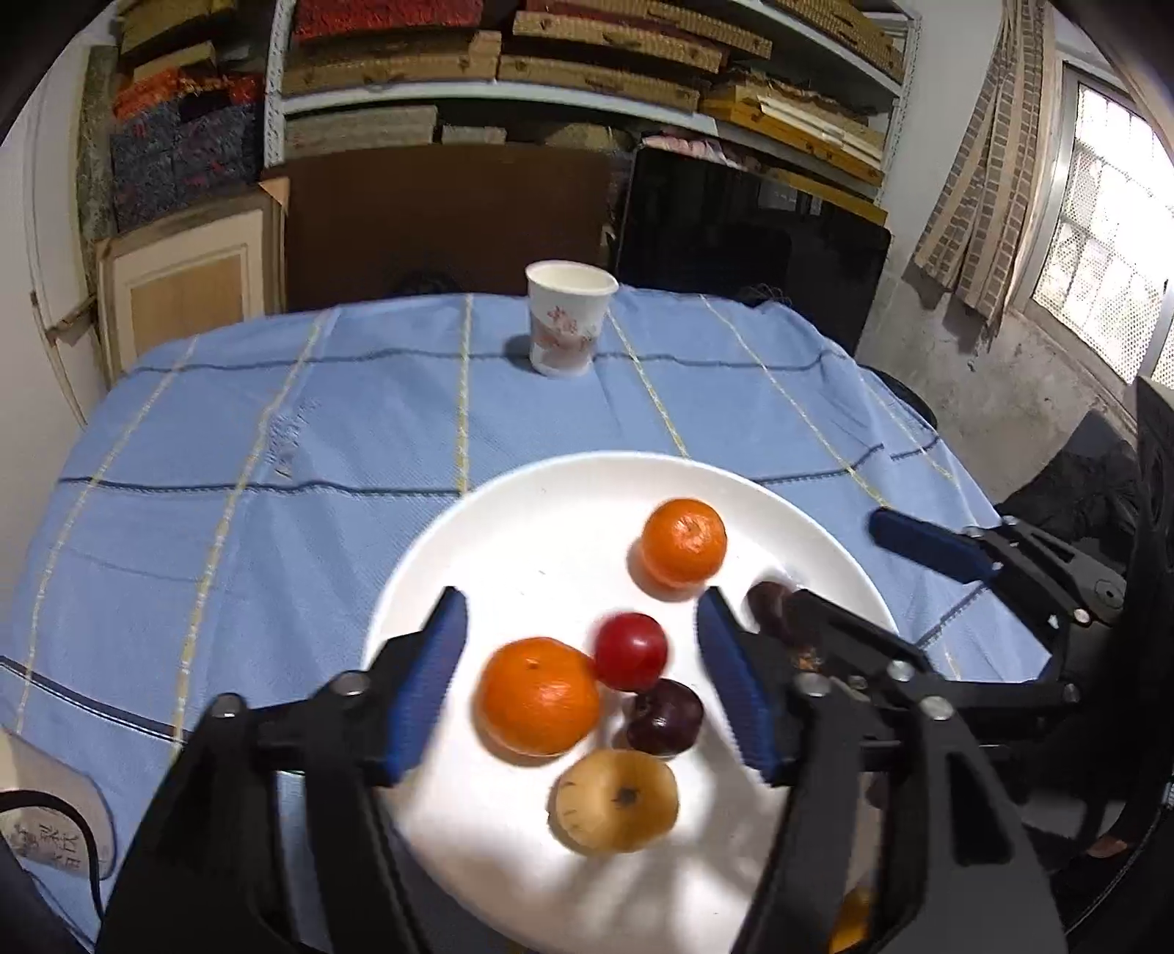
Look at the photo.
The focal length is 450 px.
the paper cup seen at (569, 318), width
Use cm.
It's about 6.1 centimetres across.
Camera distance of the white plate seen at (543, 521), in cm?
23.5 centimetres.
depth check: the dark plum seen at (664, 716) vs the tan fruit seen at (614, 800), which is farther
The farther one is the dark plum.
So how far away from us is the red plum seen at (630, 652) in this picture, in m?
The red plum seen at (630, 652) sits about 0.148 metres away.
